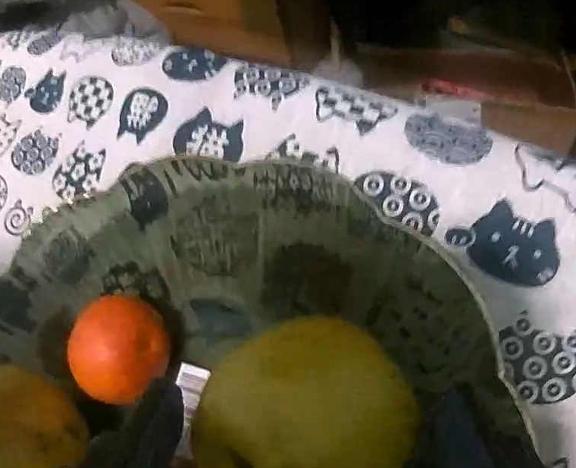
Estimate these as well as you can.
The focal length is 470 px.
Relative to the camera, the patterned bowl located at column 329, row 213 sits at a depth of 20.0 cm.
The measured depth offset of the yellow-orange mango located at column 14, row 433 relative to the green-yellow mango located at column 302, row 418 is 3.3 cm.
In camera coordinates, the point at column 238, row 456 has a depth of 10.5 cm.
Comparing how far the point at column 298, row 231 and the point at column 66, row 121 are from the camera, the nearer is the point at column 298, row 231.
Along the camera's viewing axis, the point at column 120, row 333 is 17.4 cm out.
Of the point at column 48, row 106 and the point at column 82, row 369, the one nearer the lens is the point at column 82, row 369.
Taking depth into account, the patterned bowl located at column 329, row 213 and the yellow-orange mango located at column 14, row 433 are 15.6 cm apart.
